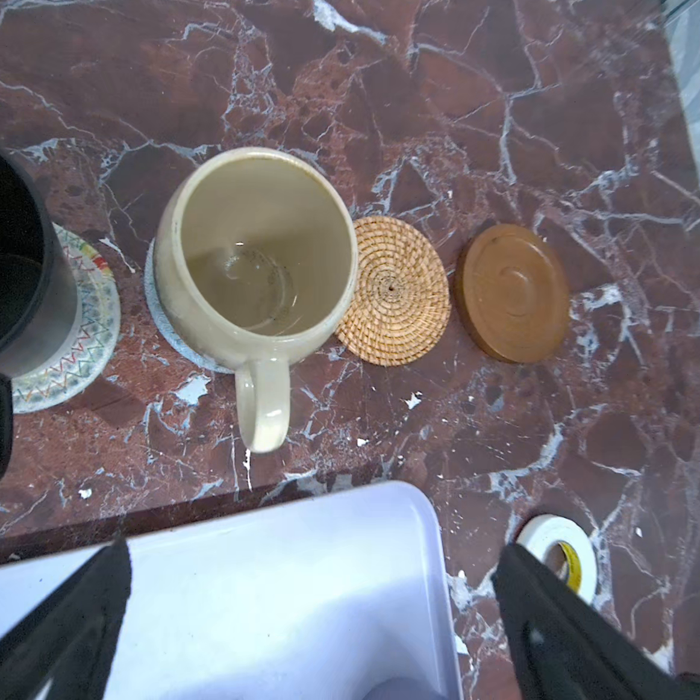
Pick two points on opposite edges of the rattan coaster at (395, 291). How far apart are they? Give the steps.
Actual size ≈ 10.6 cm
Edge pixels: (386, 366), (409, 224)
Apparent size = √((409 − 386)² + (366 − 224)²) = 144 px
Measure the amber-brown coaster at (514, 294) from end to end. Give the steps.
Actual size ≈ 11.0 cm
Edge pixels: (489, 227), (537, 362)
Apparent size = √((537 − 489)² + (362 − 227)²) = 143 px
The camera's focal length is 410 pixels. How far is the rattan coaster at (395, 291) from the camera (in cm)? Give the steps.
Depth = focal length × actual size / apparent size = 410 × 10.6 / 144 = 30.2 cm
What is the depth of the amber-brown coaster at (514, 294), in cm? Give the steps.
Depth = focal length × actual size / apparent size = 410 × 11.0 / 143 = 31.5 cm
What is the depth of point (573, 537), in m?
0.315
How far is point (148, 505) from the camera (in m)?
0.238
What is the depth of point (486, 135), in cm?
36.2
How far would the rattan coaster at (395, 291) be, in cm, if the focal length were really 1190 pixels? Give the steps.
Depth = focal length × actual size / apparent size = 1190 × 10.6 / 144 = 87.6 cm
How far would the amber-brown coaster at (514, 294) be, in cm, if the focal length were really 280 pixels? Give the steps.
Depth = focal length × actual size / apparent size = 280 × 11.0 / 143 = 21.5 cm
